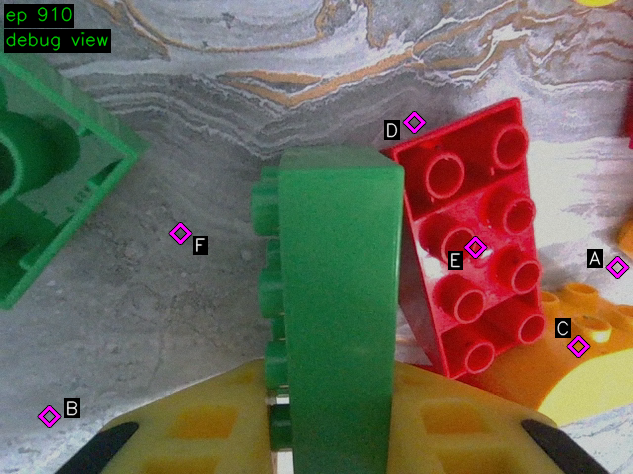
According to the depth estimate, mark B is 9.0 cm from the camera.
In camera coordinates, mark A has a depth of 13.6 cm.
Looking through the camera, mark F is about 8.6 cm away.
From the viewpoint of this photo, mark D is 9.6 cm away.
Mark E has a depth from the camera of 8.9 cm.
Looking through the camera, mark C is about 10.1 cm away.
